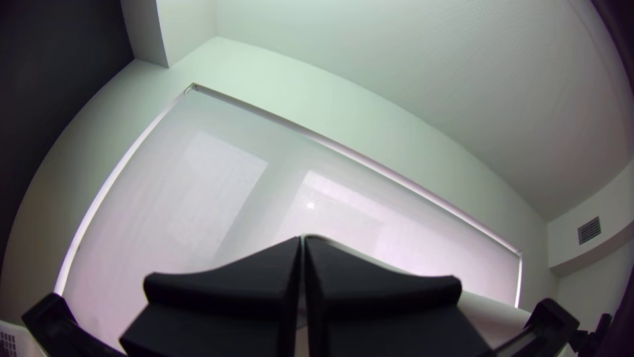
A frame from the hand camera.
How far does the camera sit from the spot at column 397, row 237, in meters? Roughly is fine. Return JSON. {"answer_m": 0.70}
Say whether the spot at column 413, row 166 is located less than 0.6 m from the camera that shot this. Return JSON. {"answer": false}
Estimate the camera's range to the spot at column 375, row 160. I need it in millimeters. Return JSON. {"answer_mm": 822}
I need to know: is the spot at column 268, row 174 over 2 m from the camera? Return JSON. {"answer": false}
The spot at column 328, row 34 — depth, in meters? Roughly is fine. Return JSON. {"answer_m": 0.86}
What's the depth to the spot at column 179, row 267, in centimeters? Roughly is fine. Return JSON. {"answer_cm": 57}
